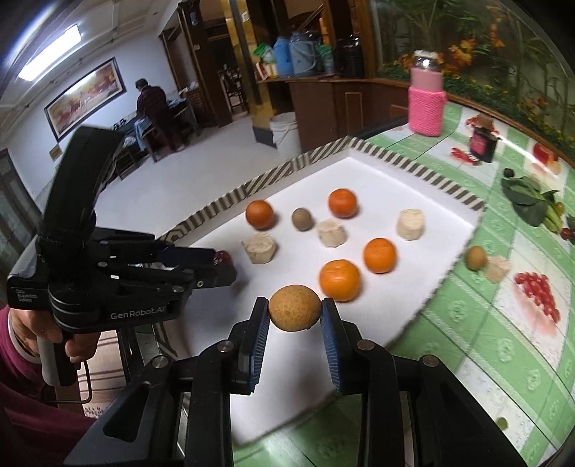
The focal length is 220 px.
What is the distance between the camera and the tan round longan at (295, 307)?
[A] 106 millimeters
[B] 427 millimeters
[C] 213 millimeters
A
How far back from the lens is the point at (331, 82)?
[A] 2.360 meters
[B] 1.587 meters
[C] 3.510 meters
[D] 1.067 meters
D
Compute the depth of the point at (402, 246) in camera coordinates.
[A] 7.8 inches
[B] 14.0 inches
A
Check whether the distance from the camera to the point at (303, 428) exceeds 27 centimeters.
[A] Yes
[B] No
B
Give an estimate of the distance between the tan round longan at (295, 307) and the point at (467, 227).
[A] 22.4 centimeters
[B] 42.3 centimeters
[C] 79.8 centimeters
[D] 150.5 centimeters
A
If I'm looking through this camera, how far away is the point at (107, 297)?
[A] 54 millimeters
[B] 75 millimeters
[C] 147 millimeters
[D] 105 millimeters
B
